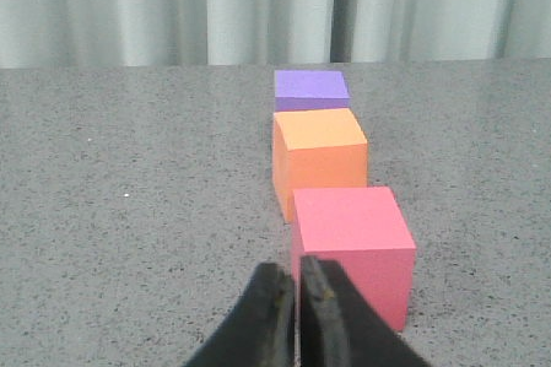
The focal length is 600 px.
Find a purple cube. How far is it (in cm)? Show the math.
Location: (301, 88)
Endpoints: (275, 90), (346, 90)
Apparent size = 346 - 275 = 71 px
Physical size: about 5.9 cm
Depth = focal length * physical size / apparent size = 600 * 5.9 / 71 = 49.9 cm
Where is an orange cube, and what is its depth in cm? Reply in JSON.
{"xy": [320, 146], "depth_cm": 40.9}
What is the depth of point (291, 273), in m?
0.387
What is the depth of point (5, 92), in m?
0.617
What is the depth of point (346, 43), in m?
0.745
